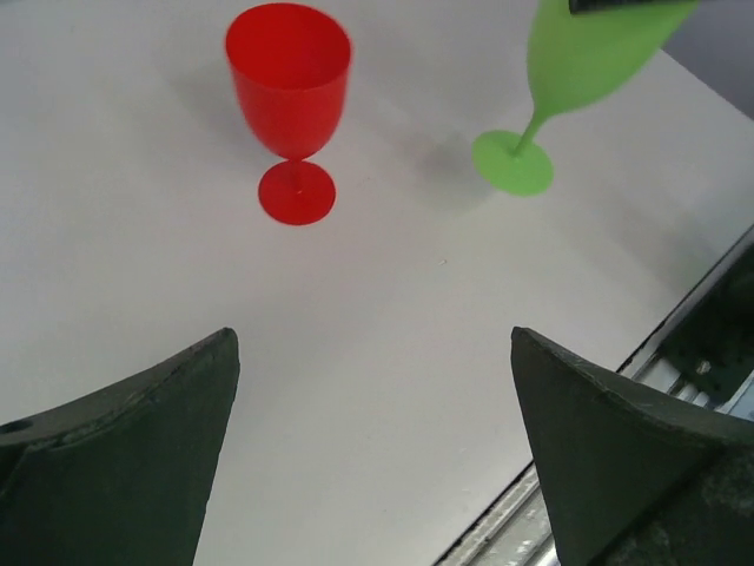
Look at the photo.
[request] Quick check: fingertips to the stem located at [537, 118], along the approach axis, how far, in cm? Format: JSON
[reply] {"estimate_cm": 23.5}
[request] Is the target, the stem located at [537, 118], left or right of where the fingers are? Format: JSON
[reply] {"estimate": "right"}
